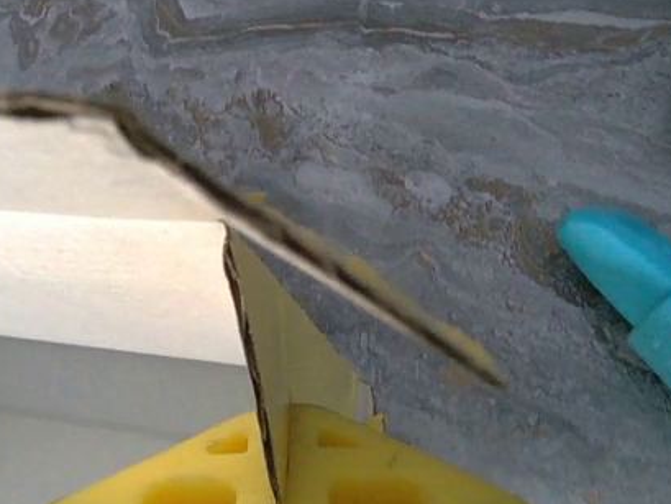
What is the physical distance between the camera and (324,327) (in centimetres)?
21.1

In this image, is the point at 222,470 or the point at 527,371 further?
the point at 527,371

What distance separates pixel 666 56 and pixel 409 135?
96 millimetres

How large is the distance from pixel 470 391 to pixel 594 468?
0.038 m

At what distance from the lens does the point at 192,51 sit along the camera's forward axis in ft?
0.875

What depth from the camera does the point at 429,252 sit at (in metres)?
0.219

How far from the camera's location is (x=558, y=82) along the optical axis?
0.781 feet

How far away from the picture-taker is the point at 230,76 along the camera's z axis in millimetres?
259

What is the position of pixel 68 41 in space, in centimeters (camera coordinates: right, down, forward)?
(-12.3, -9.7, 27.9)

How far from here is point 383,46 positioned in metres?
0.255

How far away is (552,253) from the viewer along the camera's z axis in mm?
213

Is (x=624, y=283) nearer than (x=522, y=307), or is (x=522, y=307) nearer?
(x=624, y=283)

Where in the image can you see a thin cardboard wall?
(263, 366)

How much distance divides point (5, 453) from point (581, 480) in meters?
0.179

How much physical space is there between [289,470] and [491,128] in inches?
7.25

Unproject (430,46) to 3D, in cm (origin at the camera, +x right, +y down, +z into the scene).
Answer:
(3.7, -8.1, 25.2)

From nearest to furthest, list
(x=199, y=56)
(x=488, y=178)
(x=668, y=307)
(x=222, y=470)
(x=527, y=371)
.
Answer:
(x=222, y=470)
(x=668, y=307)
(x=527, y=371)
(x=488, y=178)
(x=199, y=56)

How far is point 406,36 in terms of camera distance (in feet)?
0.838
